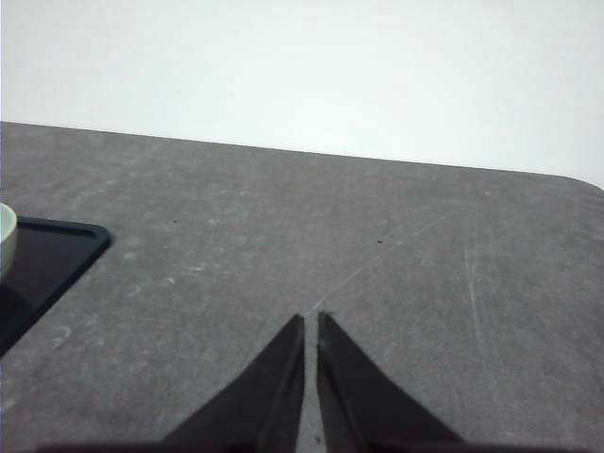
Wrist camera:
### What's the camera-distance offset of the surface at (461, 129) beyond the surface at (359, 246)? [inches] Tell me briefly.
It's 9.4in farther away.

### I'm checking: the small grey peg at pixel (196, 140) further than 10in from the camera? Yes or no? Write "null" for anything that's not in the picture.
null

